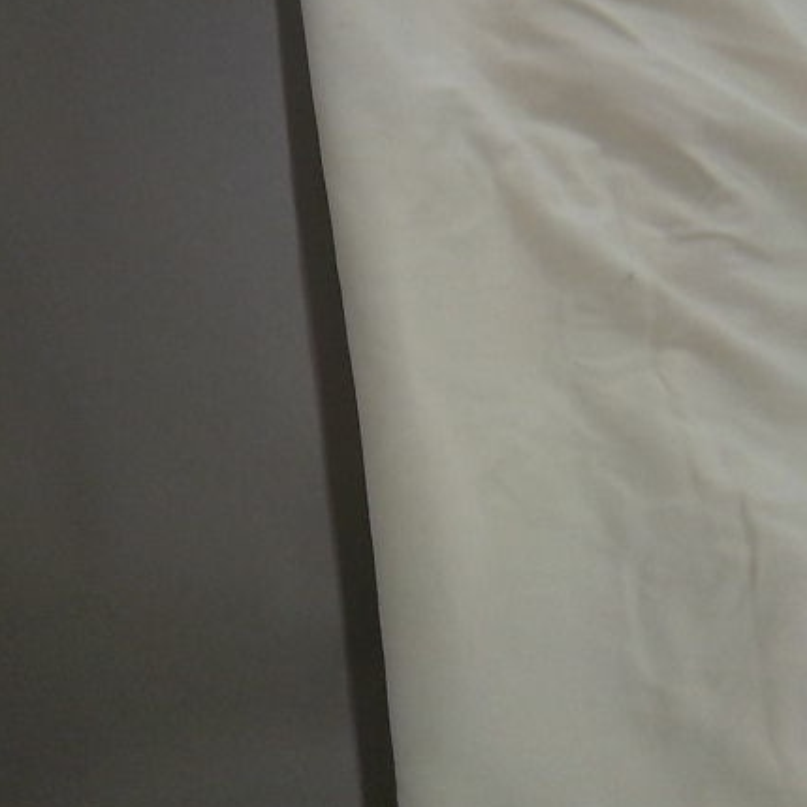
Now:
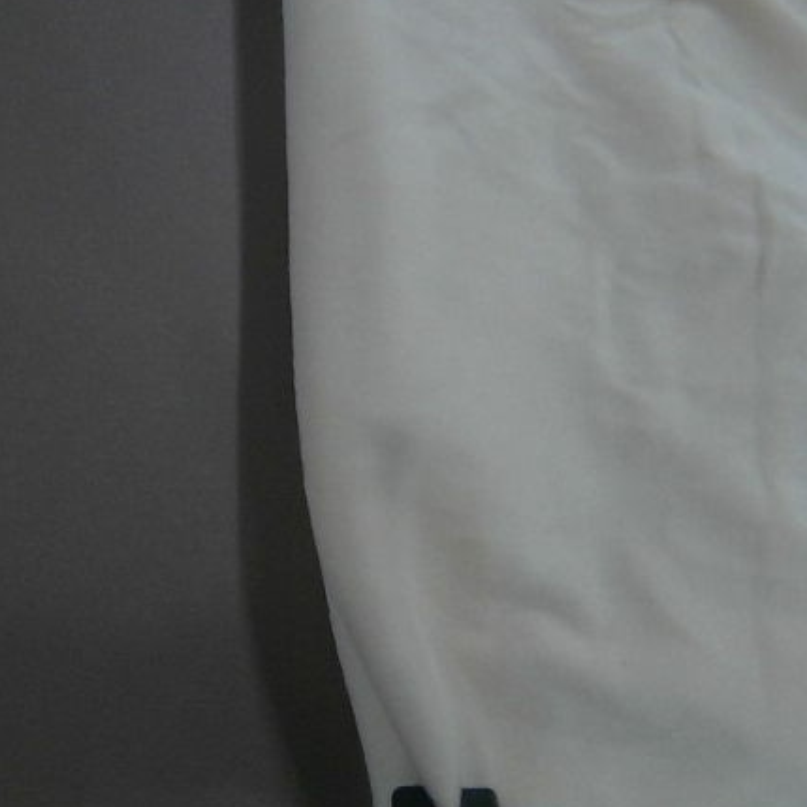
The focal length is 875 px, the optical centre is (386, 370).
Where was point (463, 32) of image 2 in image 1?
[499, 402]
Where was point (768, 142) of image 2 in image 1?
[746, 455]
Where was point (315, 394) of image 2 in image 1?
[414, 738]
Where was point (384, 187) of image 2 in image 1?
[452, 548]
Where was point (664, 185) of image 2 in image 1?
[669, 506]
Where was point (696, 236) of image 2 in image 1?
[699, 545]
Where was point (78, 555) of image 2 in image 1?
out of view
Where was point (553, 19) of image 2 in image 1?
[567, 378]
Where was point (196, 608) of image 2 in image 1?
out of view
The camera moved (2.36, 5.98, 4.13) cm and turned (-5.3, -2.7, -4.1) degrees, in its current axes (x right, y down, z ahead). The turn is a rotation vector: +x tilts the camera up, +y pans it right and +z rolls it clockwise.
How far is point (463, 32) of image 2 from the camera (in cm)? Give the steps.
Match in image 1: (499, 402)
Lens distortion: small
Without the rotation = (499, 402) rotated by (5.3, 2.7, 4.1) degrees = (542, 331)
Disparity in y = 331 − 32 = 299 px
Pixels from centre = 331 − 370 = -39 px
Depth = (focal length × move down − pixels from centre × move ahead) ÷ disparity = (875 × 5.98 − (-39) × 4.13) ÷ 299 = (5232.5 − (-161.07)) ÷ 299 = 5393.57 ÷ 299 = 18.0 cm
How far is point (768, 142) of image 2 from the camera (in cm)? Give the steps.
Match in image 1: (746, 455)
Lens distortion: small
Without the rotation = (746, 455) rotated by (5.3, 2.7, 4.1) degrees = (789, 402)
Disparity in y = 402 − 142 = 260 px
Pixels from centre = 402 − 370 = 32 px
Depth = (focal length × move down − pixels from centre × move ahead) ÷ disparity = (875 × 5.98 − 32 × 4.13) ÷ 260 = (5232.5 − 132.16) ÷ 260 = 5100.34 ÷ 260 = 19.6 cm
